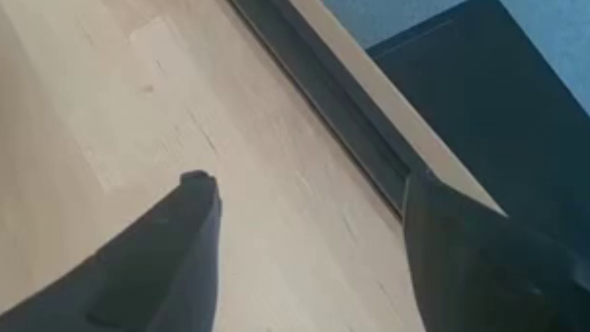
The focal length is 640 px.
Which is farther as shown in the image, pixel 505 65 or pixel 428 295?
pixel 505 65

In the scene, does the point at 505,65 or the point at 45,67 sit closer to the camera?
the point at 45,67

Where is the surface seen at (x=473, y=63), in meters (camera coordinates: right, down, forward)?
(0.186, -0.109, 0.675)

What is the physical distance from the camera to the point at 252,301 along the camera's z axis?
0.272 m

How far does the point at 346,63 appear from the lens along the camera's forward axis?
11.43 inches

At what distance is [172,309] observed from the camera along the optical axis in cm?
7.3

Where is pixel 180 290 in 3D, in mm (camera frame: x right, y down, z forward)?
(-14, 15, 77)

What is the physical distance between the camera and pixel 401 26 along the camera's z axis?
50.22 inches

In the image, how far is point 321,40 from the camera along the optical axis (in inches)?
11.59

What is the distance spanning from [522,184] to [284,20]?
1.331ft

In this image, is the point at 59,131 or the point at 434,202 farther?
the point at 59,131

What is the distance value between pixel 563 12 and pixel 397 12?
1.050ft

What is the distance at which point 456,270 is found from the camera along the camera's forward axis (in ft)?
0.285

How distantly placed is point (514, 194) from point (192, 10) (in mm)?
419

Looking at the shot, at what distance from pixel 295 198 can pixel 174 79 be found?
0.085 meters

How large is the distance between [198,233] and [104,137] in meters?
0.231

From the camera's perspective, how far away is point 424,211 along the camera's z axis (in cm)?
9.6

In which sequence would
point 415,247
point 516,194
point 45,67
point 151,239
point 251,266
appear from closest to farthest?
point 151,239, point 415,247, point 251,266, point 45,67, point 516,194

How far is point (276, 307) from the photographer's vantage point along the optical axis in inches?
10.66

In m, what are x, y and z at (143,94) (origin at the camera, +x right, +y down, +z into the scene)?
(-0.075, -0.035, 0.307)

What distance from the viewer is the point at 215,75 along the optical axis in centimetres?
30.7

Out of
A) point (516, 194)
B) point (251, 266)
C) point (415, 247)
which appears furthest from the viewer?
point (516, 194)

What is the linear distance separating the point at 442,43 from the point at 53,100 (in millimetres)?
478
